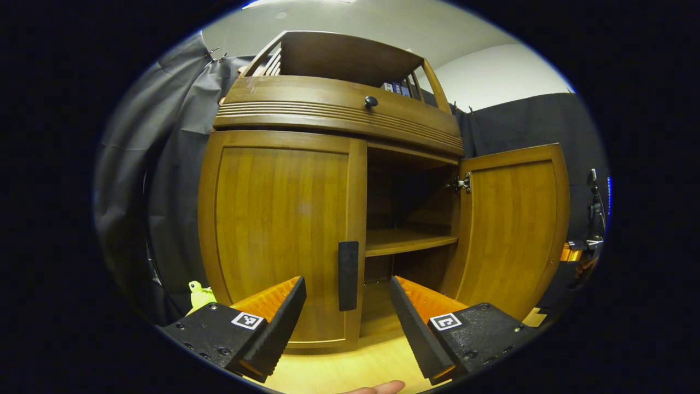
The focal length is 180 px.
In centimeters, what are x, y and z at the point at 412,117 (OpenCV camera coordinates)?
(14.1, -20.7, 33.4)

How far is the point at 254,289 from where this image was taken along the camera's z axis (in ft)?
0.75

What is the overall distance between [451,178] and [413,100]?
0.25 meters

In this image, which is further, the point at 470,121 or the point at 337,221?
the point at 470,121

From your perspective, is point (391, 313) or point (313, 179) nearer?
point (313, 179)

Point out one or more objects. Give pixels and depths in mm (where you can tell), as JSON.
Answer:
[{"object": "flat dark vertical pull handle", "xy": [348, 275], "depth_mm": 247}, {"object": "bare wooden shelf", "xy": [407, 241]}]

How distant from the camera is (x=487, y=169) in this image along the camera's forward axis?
301mm

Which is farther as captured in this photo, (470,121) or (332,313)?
(470,121)

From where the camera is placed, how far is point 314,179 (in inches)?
10.60

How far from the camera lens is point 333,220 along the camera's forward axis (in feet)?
0.91

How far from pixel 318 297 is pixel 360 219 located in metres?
0.18

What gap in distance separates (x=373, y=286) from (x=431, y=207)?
0.45 meters

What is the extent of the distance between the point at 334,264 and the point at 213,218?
216 mm

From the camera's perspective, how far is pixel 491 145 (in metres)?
0.86

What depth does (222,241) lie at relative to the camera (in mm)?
215

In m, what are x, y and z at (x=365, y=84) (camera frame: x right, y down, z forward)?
(0.077, -0.623, 0.664)

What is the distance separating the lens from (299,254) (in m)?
0.26

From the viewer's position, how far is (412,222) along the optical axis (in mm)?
604
